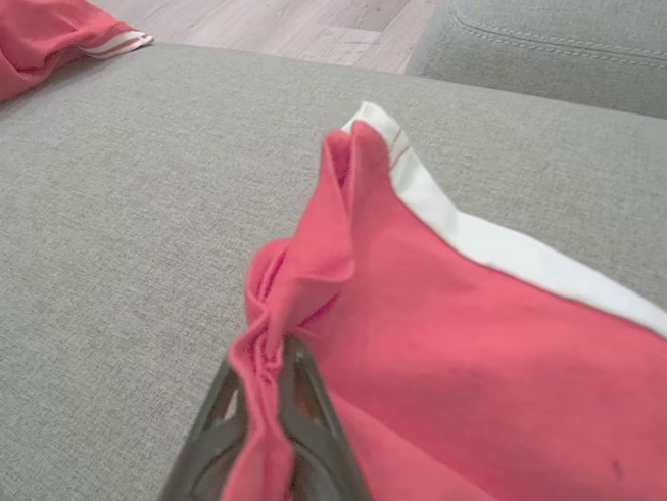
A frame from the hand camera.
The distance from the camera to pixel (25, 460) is 6.3 in.
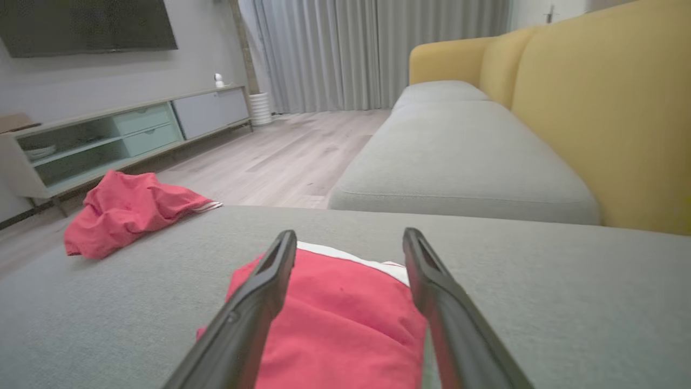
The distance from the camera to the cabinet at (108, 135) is 70.7 in.
